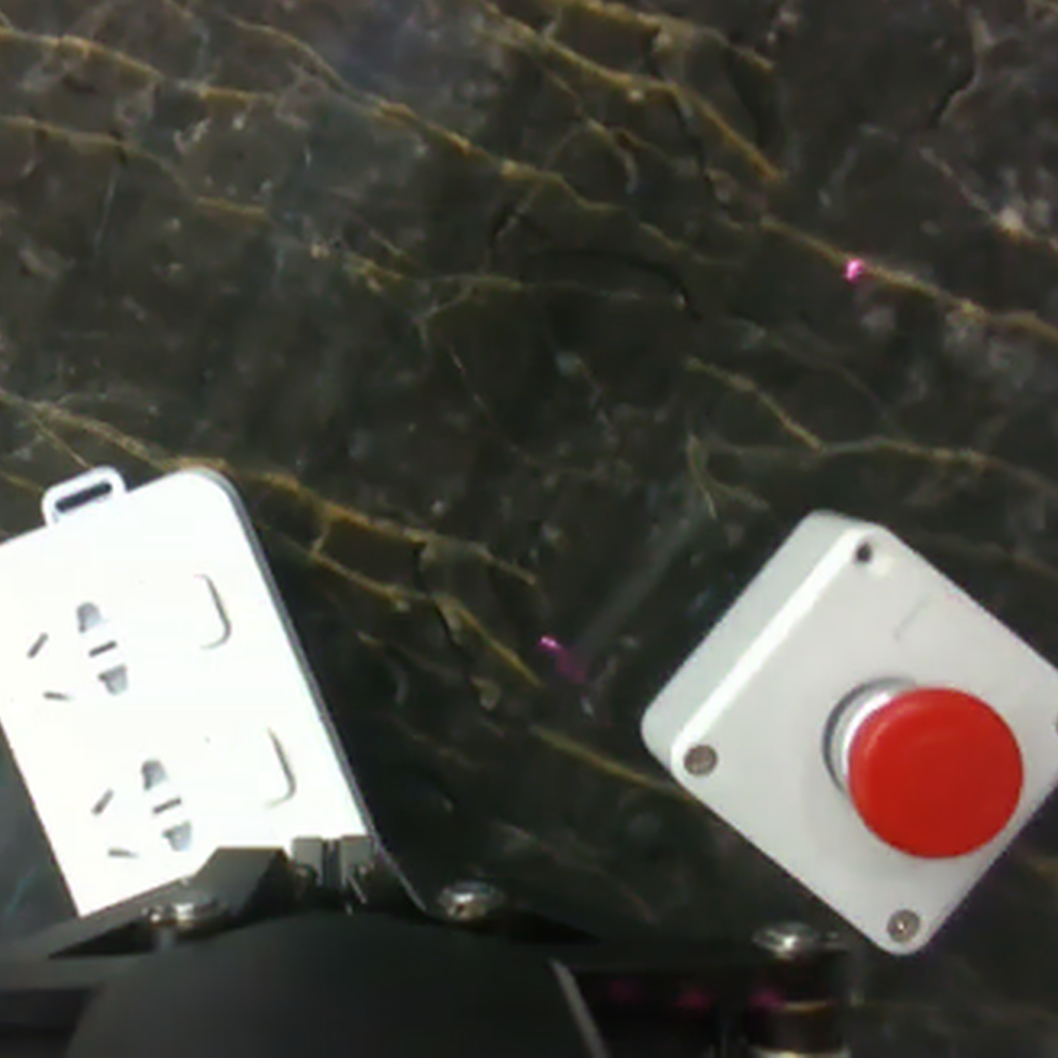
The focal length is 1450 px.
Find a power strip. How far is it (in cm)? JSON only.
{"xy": [149, 717], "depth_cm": 35.6}
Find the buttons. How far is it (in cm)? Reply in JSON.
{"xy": [282, 766], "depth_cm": 35.8}
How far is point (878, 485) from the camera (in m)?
0.385
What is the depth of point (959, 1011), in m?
0.392
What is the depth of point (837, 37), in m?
0.380
